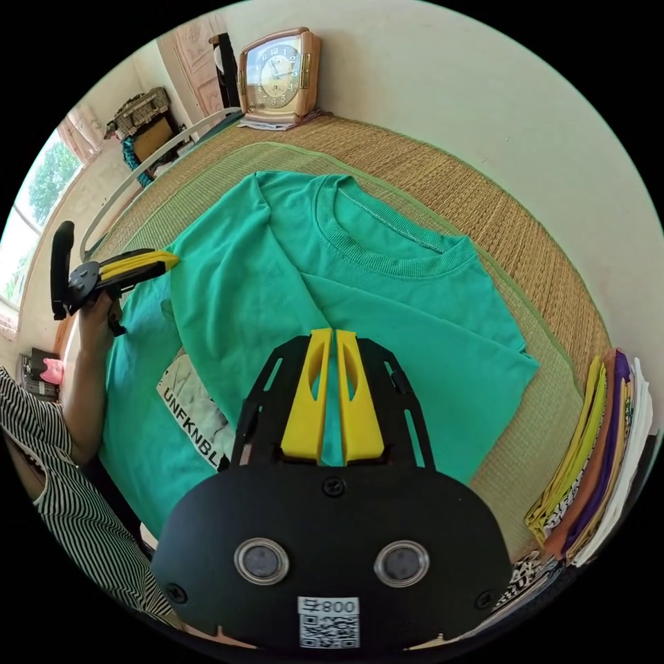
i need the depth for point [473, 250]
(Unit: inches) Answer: 8.7 in
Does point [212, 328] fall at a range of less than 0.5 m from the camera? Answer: yes
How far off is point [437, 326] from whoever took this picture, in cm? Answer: 22.0 cm
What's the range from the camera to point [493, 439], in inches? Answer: 7.2 in
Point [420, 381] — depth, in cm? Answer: 21.2 cm
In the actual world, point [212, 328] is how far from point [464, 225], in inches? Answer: 16.9 in
